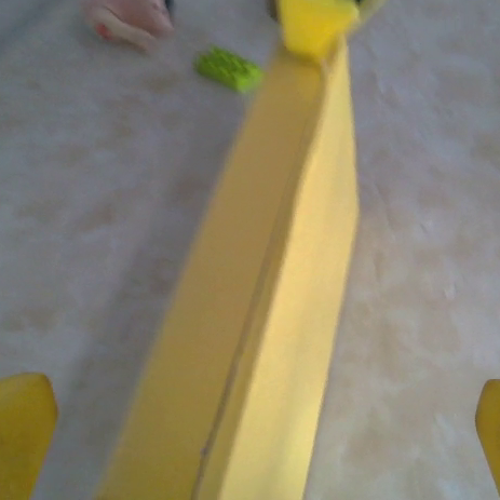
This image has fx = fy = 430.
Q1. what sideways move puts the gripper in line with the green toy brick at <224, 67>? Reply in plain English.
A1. The lateral shift required before the jaws line up with the green toy brick at <224, 67> is 0.039 meters left.

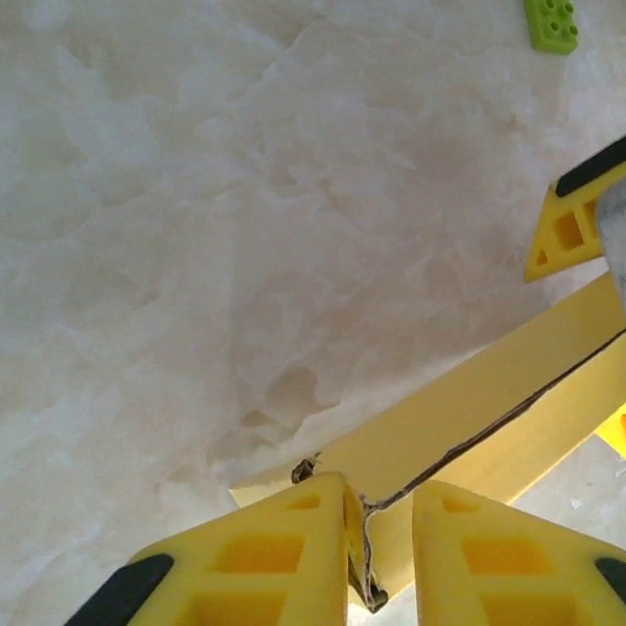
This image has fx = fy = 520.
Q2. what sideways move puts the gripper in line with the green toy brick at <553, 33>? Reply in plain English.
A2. The lateral shift required before the jaws line up with the green toy brick at <553, 33> is 0.108 meters right.

